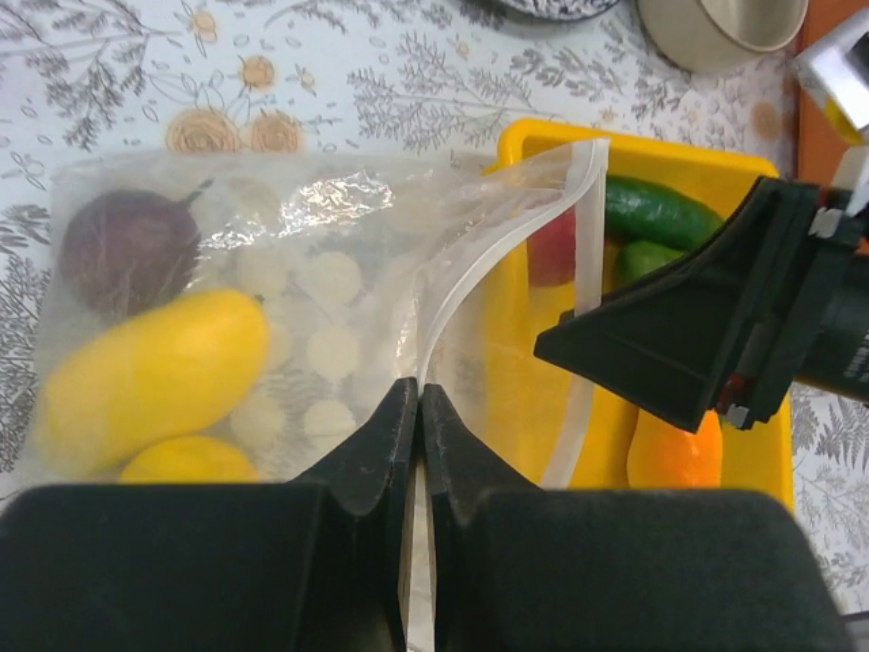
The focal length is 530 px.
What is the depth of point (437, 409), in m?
0.118
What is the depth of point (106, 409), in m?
0.241
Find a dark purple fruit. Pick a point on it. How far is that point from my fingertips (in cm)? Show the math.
Where the fingertips would meet: at (418, 395), depth ≈ 14.9 cm
Dark purple fruit: at (129, 249), depth ≈ 28.2 cm
Forward = object depth - fingertip depth = 28.2 - 14.9 = 13.3 cm
Right of the fingertips ≈ -15.5 cm
Down from the fingertips ≈ -6.2 cm
Distance = sqrt(forward^2 + right^2 + down^2) = sqrt(13.3^2 + (-15.5)^2 + (-6.2)^2) = 21.3 cm
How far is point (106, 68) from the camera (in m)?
0.286
